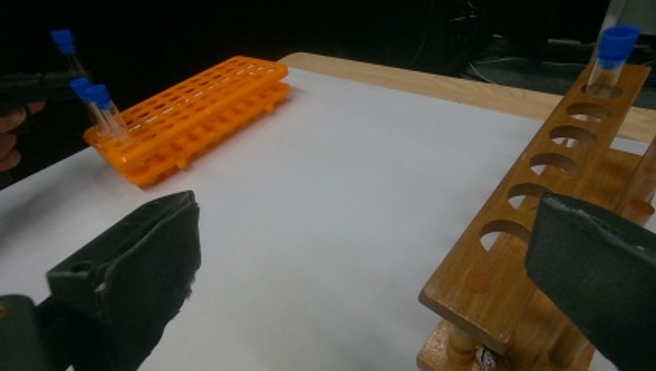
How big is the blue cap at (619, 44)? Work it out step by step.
Real size ≈ 2.0 cm
Edges: (619, 27), (619, 61)
Size in the image = 61 - 27 = 34 px
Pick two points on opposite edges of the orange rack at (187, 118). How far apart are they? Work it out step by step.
Real size ≈ 23.7 cm
Edges: (110, 162), (287, 69)
Size in the image = √((287 - 110)² + (162 - 69)²) = 200 px
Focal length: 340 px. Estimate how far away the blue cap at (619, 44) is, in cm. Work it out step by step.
Depth = focal length · real size / size in the image = 340 · 2.0 / 34 = 20.0 cm
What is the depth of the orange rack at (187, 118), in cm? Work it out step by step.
Depth = focal length · real size / size in the image = 340 · 23.7 / 200 = 40.3 cm
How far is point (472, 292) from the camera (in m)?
0.132
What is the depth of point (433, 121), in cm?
37.7
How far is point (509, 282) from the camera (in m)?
0.132
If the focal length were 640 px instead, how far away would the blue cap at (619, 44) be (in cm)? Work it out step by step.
Depth = focal length · real size / size in the image = 640 · 2.0 / 34 = 37.6 cm
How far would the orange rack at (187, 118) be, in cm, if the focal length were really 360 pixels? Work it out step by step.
Depth = focal length · real size / size in the image = 360 · 23.7 / 200 = 42.7 cm
